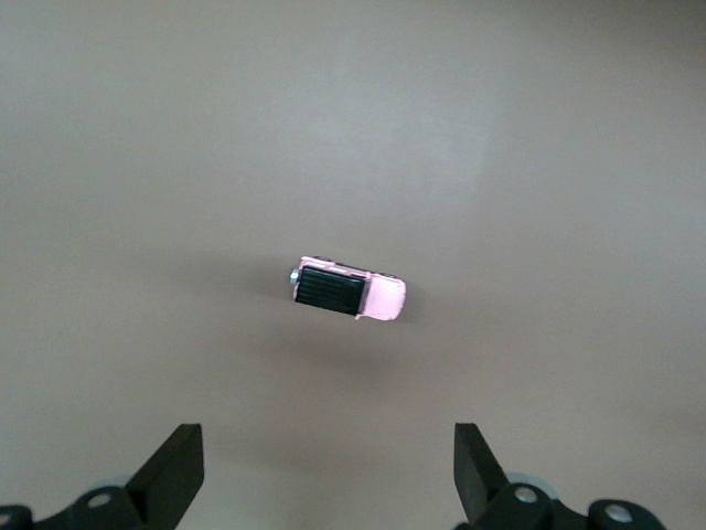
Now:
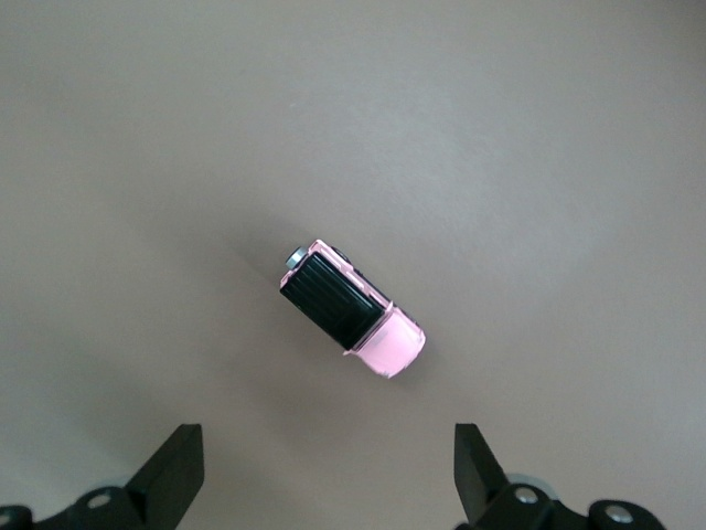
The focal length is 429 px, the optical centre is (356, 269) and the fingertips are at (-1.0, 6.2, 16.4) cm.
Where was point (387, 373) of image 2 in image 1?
[391, 317]
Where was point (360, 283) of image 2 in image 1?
[342, 270]
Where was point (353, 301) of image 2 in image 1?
[343, 283]
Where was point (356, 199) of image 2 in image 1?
[312, 218]
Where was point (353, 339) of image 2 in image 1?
[355, 307]
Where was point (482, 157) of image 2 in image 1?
[378, 148]
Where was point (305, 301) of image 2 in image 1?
[314, 300]
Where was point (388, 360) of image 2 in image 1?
[386, 308]
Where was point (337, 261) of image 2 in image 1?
[320, 264]
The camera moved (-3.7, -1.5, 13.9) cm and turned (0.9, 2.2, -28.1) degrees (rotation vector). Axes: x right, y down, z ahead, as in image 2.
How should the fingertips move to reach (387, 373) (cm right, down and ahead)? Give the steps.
Same point in image 1: (391, 317)
Lens distortion: small
Corrected for the turn = (391, 317) rotated by (-0.9, -2.2, 28.1) degrees = (347, 330)
Shift in y = 330 - 373 = -43 px
Pixels from centre = 330 - 269 = 61 px
Depth = (focal length · move down - pixels from centre · move ahead) / shift = (429 · (-1.5) - 61 · 13.9) / (-43) = (-643.5 - 847.9) / (-43) = -1491.4 / (-43) = 34.7 cm
Right of the camera = (x - centre x) · depth / focal length = (387 - 356) · 34.7 / 429 = 2.5 cm
Down from the camera = (y - centre y) · depth / focal length = (373 - 269) · 34.7 / 429 = 8.4 cm
Offset = (right, down, depth) - fingertips = (2.5, 8.4, 34.7) - (-1.0, 6.2, 16.4) = (3.5, 2.2, 18.3) cm
Between the fingers? no
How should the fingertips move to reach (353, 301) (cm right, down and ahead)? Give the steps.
Same point in image 1: (343, 283)
Lens distortion: small
Corrected for the turn = (343, 283) rotated by (-0.9, -2.2, 28.1) degrees = (320, 278)
Shift in x = 320 - 353 = -33 px
Pixels from centre = 320 - 356 = -36 px
Depth = (focal length · move right - pixels from centre · move ahead) / shift = (429 · (-3.7) - (-36) · 13.9) / (-33) = (-1587.3 - (-500.4)) / (-33) = -1086.9 / (-33) = 32.9 cm
Right of the camera = (x - centre x) · depth / focal length = (353 - 356) · 32.9 / 429 = -0.2 cm
Down from the camera = (y - centre y) · depth / focal length = (301 - 269) · 32.9 / 429 = 2.5 cm
Offset = (right, down, depth) - fingertips = (-0.2, 2.5, 32.9) - (-1.0, 6.2, 16.4) = (0.8, -3.7, 16.5) cm
Between the fingers? no
